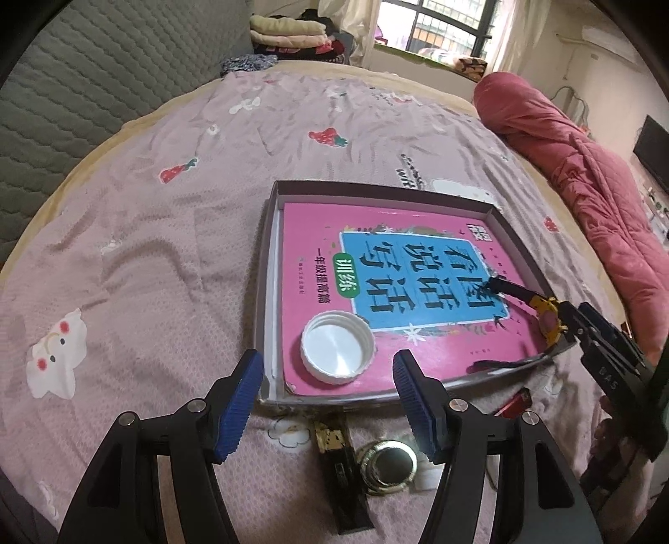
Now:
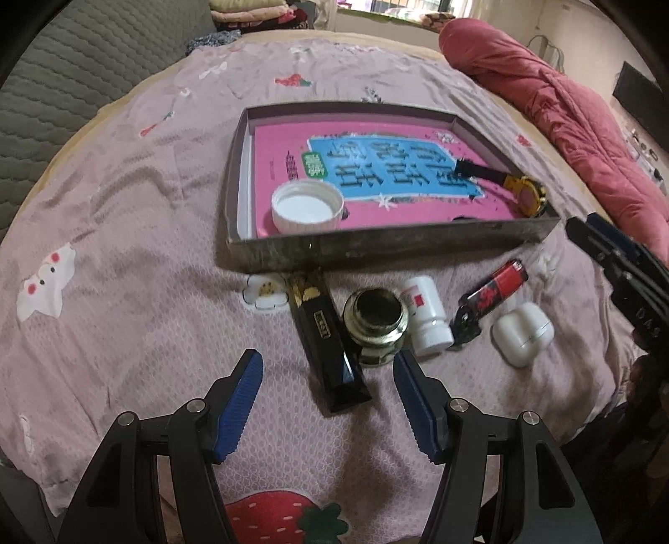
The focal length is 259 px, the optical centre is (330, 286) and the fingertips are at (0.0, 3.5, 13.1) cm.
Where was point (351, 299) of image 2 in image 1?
[370, 452]
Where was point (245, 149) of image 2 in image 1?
[272, 239]
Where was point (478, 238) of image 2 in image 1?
[494, 378]
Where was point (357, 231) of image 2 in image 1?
[383, 391]
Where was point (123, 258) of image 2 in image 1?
[140, 365]
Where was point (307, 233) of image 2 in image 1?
[336, 395]
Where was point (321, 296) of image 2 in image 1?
[343, 448]
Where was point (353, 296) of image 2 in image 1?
[372, 448]
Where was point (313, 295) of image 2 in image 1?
[336, 447]
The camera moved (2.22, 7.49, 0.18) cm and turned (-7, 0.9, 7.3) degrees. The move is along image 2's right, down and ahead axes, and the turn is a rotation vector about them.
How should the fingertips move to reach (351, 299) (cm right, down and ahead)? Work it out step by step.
Same point in image 1: (370, 452)
Lens distortion: too large to triangulate
Depth by eye ~ 14.1 cm
Right of the camera = (x - centre x) * depth / focal length = (351 - 330) * 14.1 / 259 = 1.1 cm
Down from the camera = (y - centre y) * depth / focal length = (299 - 286) * 14.1 / 259 = 0.7 cm
Offset = (right, down, depth) - fingertips = (1.1, 0.7, 14.1) - (0.0, 3.5, 13.1) = (1.1, -2.8, 1.0) cm
Between the fingers? no
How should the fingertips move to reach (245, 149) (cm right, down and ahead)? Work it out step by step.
Same point in image 1: (272, 239)
Lens distortion: too large to triangulate
Depth by eye ~ 22.0 cm
Right of the camera ~ -8.4 cm
Down from the camera ~ -13.6 cm
Offset = (right, down, depth) - fingertips = (-8.4, -13.6, 22.0) - (0.0, 3.5, 13.1) = (-8.4, -17.1, 8.9) cm
Between the fingers? no
